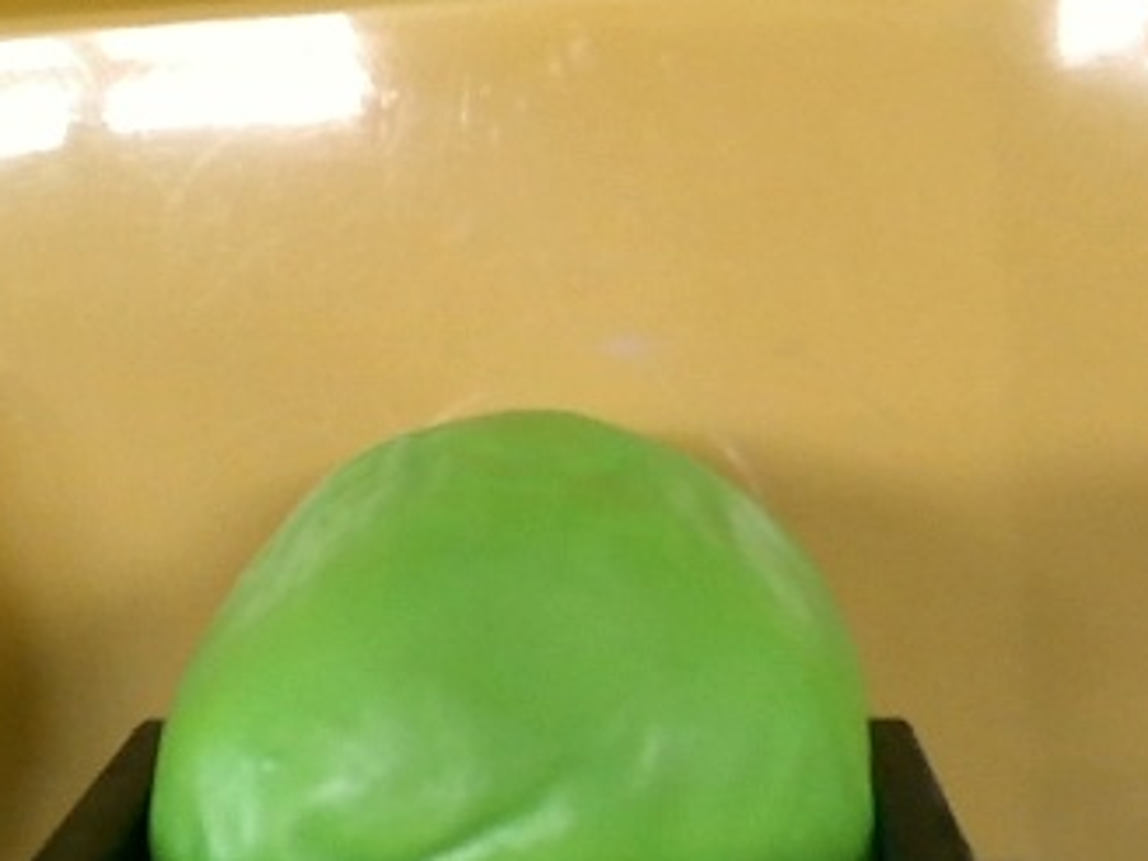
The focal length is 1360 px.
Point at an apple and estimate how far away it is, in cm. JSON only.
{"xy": [512, 771], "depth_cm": 11.2}
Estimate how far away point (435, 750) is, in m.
0.11
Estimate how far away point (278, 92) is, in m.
0.19
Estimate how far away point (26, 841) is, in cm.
18.9
